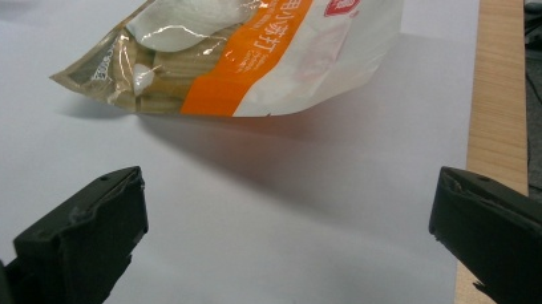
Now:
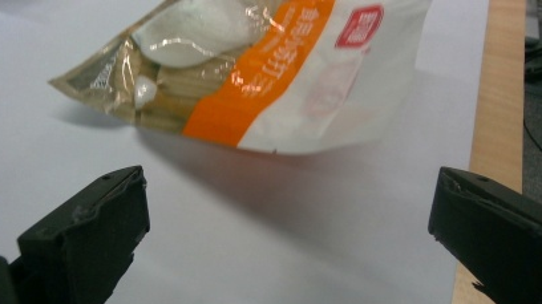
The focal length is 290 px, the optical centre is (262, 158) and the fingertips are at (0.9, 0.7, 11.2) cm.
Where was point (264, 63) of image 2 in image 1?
[256, 39]
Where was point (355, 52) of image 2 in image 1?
[344, 17]
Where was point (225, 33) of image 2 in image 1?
[216, 16]
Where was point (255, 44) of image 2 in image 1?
[246, 22]
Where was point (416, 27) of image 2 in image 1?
out of view
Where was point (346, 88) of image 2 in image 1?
[335, 51]
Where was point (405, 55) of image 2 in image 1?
[395, 11]
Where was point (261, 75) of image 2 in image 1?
[253, 50]
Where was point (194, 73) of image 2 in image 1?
[189, 56]
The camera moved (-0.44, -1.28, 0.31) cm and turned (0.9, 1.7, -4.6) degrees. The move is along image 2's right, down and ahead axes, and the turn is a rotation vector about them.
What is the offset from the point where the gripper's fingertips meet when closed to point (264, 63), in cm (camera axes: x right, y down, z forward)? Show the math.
Match in image 1: (256, 39)
Lens distortion: small
With the camera's turn undone = (256, 39) rotated by (-0.9, -1.7, 4.6) degrees = (257, 44)
Parallax in y = 44 − 63 = -19 px
Pixels from centre = 44 − 158 = -114 px
Depth = (focal length × move down − pixels from centre × move ahead) / parallax = (290 × (-1.28) − (-114) × 0.31) / (-19) = (-371.2 − (-35.34)) / (-19) = -335.86 / (-19) = 17.7 cm
Right of the camera = (x − centre x) × depth / focal length = (264 − 262) × 17.7 / 290 = 0.1 cm
Down from the camera = (y − centre y) × depth / focal length = (63 − 158) × 17.7 / 290 = -5.8 cm
From the fingertips = (right, down, depth) − fingertips = (0.1, -5.8, 17.7) − (0.9, 0.7, 11.2) = (-0.8, -6.5, 6.5) cm
Is that point where the fingertips would close? no
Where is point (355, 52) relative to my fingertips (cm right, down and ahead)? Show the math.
Match in image 1: (344, 17)
Lens distortion: small
With the camera's turn undone = (344, 17) rotated by (-0.9, -1.7, 4.6) degrees = (345, 30)
Parallax in y = 30 − 52 = -22 px
Pixels from centre = 30 − 158 = -128 px
Depth = (focal length × move down − pixels from centre × move ahead) / parallax = (290 × (-1.28) − (-128) × 0.31) / (-22) = (-371.2 − (-39.68)) / (-22) = -331.52 / (-22) = 15.1 cm
Right of the camera = (x − centre x) × depth / focal length = (355 − 262) × 15.1 / 290 = 4.8 cm
Down from the camera = (y − centre y) × depth / focal length = (52 − 158) × 15.1 / 290 = -5.5 cm
From the fingertips = (right, down, depth) − fingertips = (4.8, -5.5, 15.1) − (0.9, 0.7, 11.2) = (3.9, -6.2, 3.9) cm
Is that point where the fingertips would close? no
